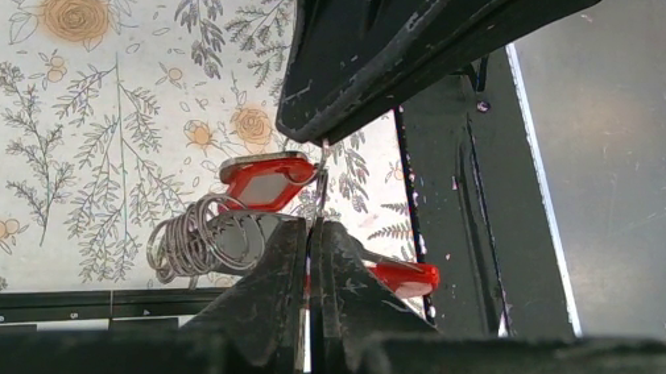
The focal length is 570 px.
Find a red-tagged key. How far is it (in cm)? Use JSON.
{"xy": [265, 179], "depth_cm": 16.0}
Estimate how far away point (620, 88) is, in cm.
54.8
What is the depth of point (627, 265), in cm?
47.2
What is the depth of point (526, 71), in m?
0.513
